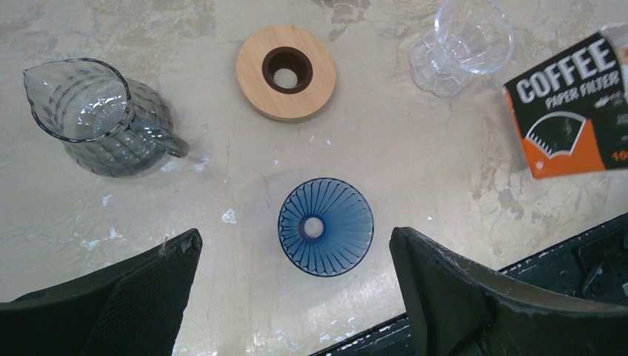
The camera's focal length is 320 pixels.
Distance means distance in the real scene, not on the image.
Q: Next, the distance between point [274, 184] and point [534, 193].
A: ~0.37 m
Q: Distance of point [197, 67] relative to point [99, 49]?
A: ~0.11 m
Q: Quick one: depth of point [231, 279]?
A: ~0.36 m
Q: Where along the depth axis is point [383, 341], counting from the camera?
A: ~0.38 m
